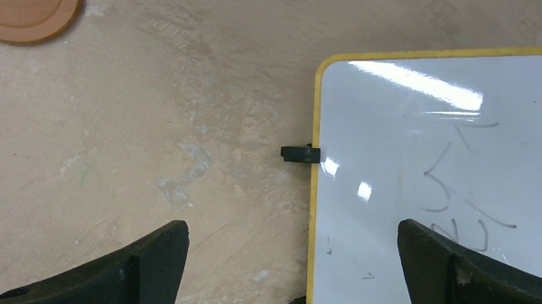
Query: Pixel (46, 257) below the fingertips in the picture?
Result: Yes
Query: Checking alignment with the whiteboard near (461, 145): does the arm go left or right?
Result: Right
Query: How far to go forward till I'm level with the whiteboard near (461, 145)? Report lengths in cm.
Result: Roughly 11.5cm
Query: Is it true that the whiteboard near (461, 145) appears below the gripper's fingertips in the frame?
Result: No
